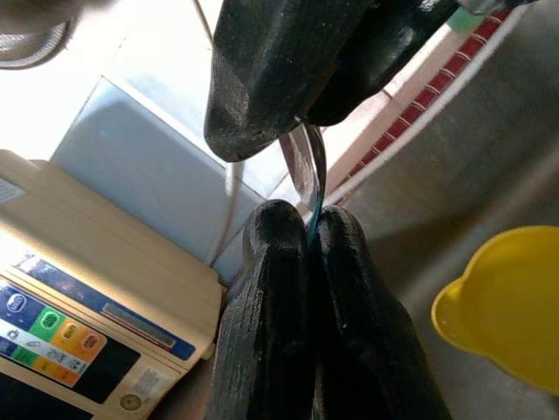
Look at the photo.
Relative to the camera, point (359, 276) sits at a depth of 0.067 metres.
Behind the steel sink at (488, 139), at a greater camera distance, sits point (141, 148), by 0.100 metres.
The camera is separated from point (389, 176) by 0.339 metres.
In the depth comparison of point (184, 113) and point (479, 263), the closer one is point (479, 263).
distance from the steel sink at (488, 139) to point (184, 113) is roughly 0.327 metres
